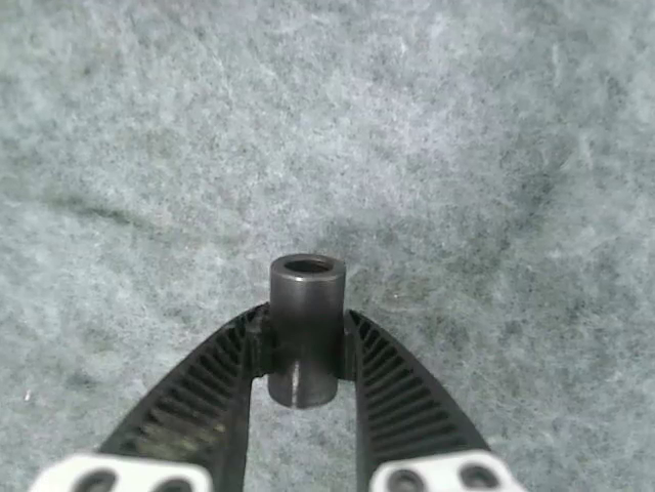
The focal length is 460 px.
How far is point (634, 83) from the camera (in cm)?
14.6
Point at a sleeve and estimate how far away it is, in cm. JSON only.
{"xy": [305, 333], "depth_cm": 11.6}
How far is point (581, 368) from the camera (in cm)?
14.6
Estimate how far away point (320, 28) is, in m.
0.144
